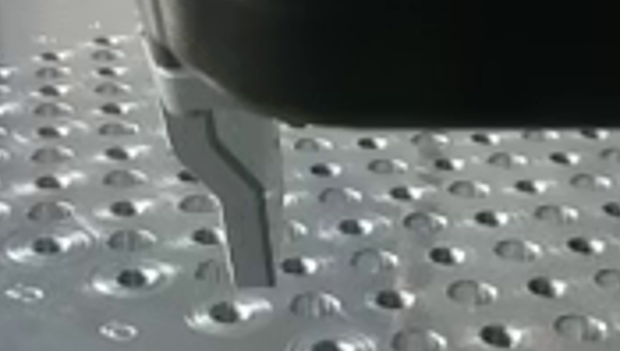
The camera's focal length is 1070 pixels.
Estimate the distance between the camera and the spot at pixel (543,342). (Unit: metres) No need to be exact. Answer: 0.17
Length of the straight line joining the spot at pixel (515,150) and the spot at pixel (345,345), in metres? No need to be exact. Answer: 0.10
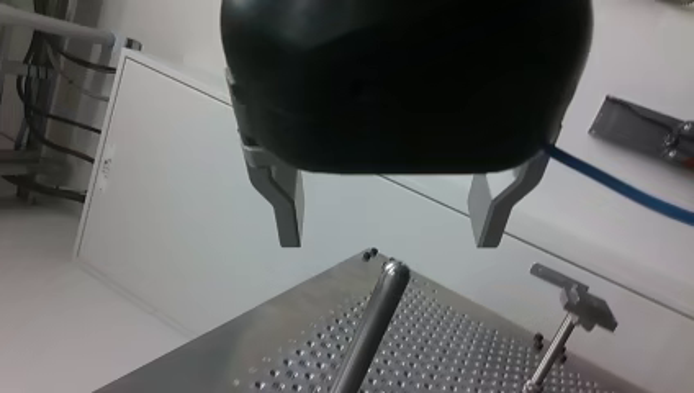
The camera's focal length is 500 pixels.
Estimate the distance between the camera and the spot at pixel (198,262). (Unit: metres) No need to be exact. Answer: 1.41
Length of the straight line joining the spot at pixel (7,143) and the spot at pixel (234,341), in metres? No need to be exact. Answer: 1.77
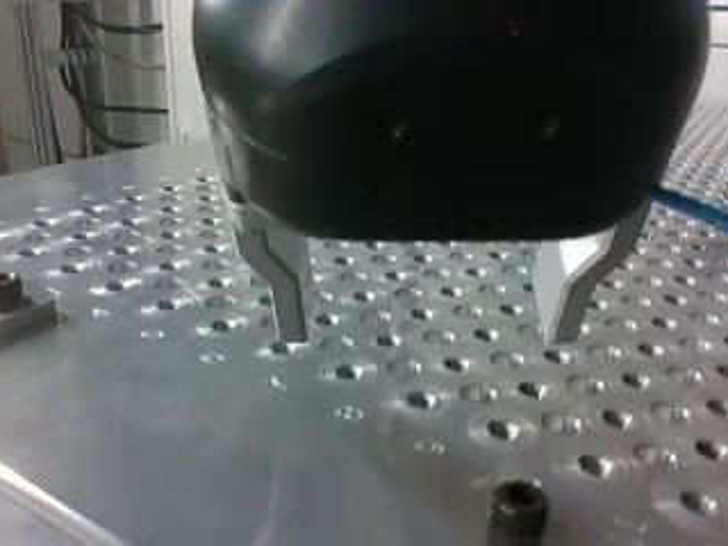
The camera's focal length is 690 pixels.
Estimate the distance between the camera and the spot at pixel (715,481). (Unit: metres) No need to be exact. Answer: 0.14
Length of the straight line joining the spot at pixel (44,481) and the spot at pixel (387,490), in metres? No need to be exact. Answer: 0.06
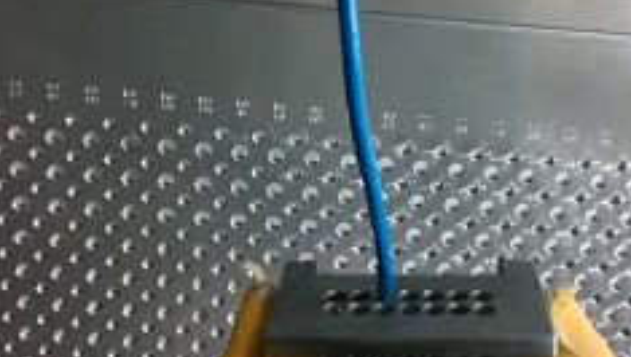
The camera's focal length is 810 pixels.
Estimate the distance between the camera and the spot at pixel (14,28). (Unit: metres) No need to be exact. Answer: 0.44
Length of the straight line joining the spot at pixel (339,111) and the spot at pixel (616,304), in metres? No need to be exact. Answer: 0.20
